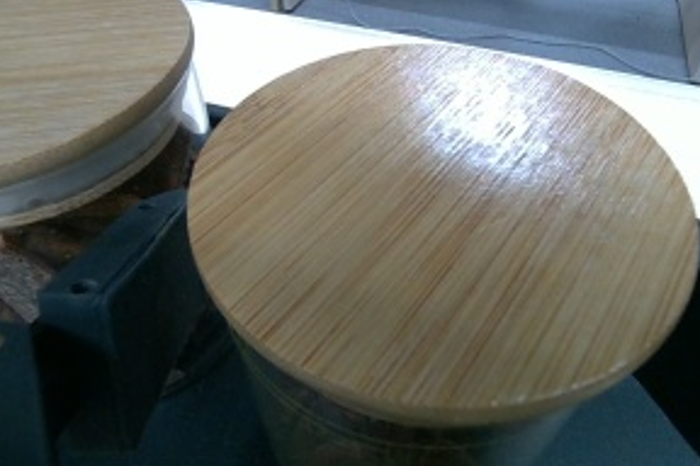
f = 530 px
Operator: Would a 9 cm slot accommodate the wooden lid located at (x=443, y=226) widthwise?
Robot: Yep
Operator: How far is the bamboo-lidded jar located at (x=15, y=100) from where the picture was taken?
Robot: About 8.3 cm
